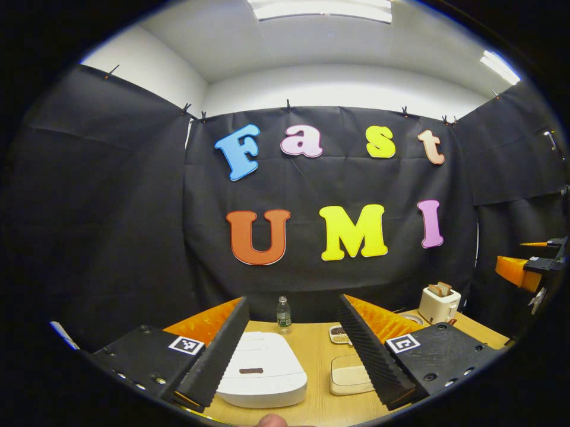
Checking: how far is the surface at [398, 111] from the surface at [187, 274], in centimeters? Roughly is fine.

roughly 174 centimeters

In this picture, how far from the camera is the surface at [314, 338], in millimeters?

It's roughly 593 millimeters from the lens.

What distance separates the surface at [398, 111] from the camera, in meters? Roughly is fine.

Somewhere near 0.96 meters.

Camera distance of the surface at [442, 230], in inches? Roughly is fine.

Looks like 30 inches.

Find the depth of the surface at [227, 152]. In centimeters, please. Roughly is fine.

Maybe 95 centimeters.

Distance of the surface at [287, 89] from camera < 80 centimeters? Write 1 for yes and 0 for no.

0

